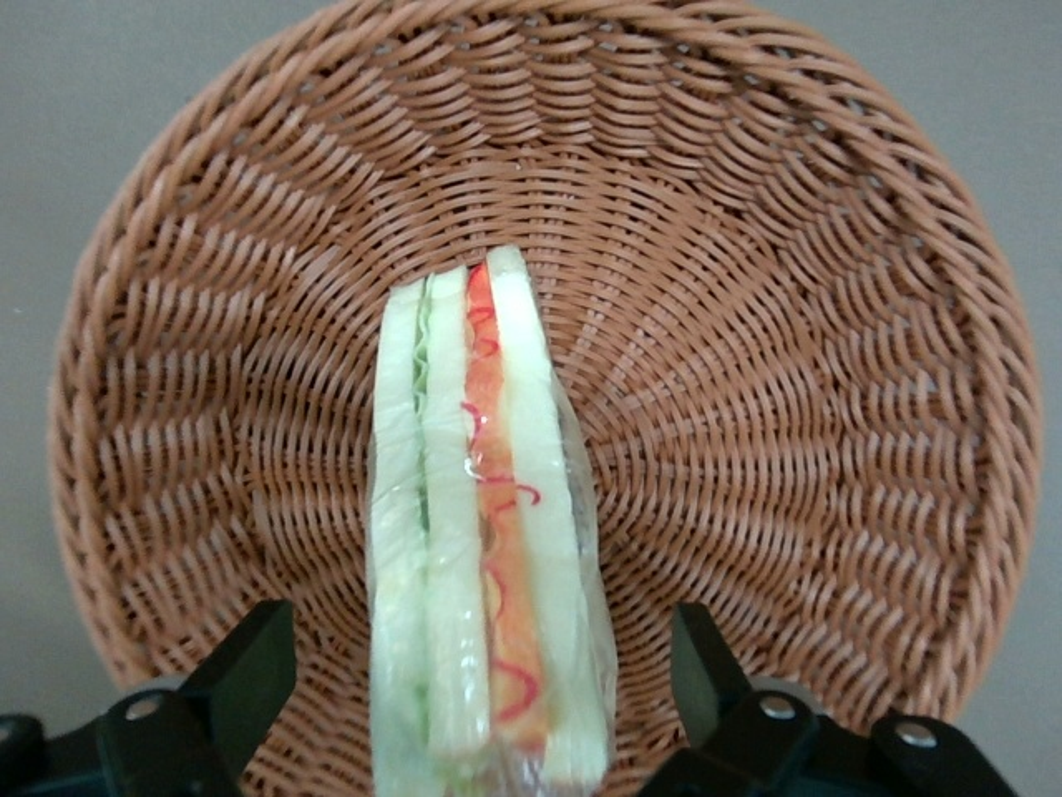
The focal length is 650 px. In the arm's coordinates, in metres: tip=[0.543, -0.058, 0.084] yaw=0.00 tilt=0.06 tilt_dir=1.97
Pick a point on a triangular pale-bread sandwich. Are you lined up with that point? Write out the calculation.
Triangular pale-bread sandwich: pixel (483, 548)
Going straight down, the gripper lands at: (487, 613)
Offset right in the image ≈ 0.001 m
Offset up in the image ≈ 0.024 m
Image right, in the arm's axes = (cos(yaw), sin(yaw)) = (cos(0.00), sin(0.00)) = (1.000, 0.000)
Image up, in the arm's axes = (-sin(yaw), cos(yaw)) = (0.000, 1.000)
Move = offset right × image right + offset up × image up = 0.001 × (1.000, 0.000) + 0.024 × (0.000, 1.000) = (0.001, 0.024) m
New position = tip + move = (0.543, -0.058) + (0.001, 0.024) = (0.544, -0.034) m
Length of the move = √(0.001² + 0.024²) = 0.024 m
Lined up (within 0.02 m)? 0.024 ≥ 0.02, so no
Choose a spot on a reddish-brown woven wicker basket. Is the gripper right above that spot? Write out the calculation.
Reddish-brown woven wicker basket: pixel (797, 332)
Going straight down, the gripper lands at: (487, 613)
Offset right in the image ≈ 0.103 m
Offset up in the image ≈ 0.070 m
Image right, in the arm's axes = (cos(yaw), sin(yaw)) = (cos(0.00), sin(0.00)) = (1.000, 0.000)
Image up, in the arm's axes = (-sin(yaw), cos(yaw)) = (0.000, 1.000)
Move = offset right × image right + offset up × image up = 0.103 × (1.000, 0.000) + 0.070 × (0.000, 1.000) = (0.103, 0.070) m
New position = tip + move = (0.543, -0.058) + (0.103, 0.070) = (0.646, 0.012) m
Length of the move = √(0.103² + 0.070²) = 0.125 m
Lined up (within 0.02 m)? 0.125 ≥ 0.02, so no
